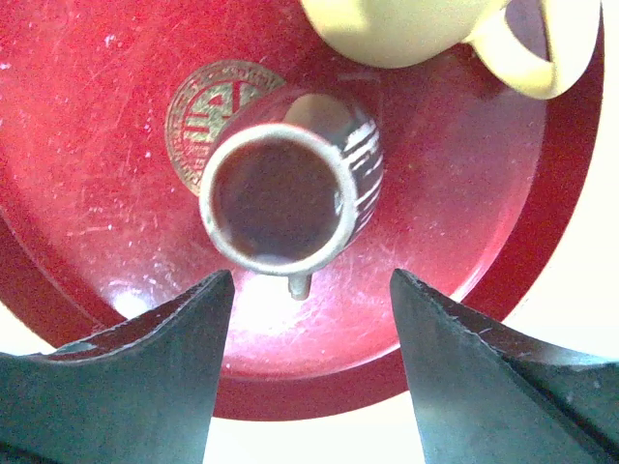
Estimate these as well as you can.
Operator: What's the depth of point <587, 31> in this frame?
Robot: 4.2 inches.
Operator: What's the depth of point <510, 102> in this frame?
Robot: 6.4 inches.
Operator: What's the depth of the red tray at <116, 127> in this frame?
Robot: 7.2 inches.
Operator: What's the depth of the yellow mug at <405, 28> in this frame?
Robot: 5.0 inches.
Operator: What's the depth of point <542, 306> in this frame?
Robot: 7.7 inches.
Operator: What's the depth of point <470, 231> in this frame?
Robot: 7.3 inches.
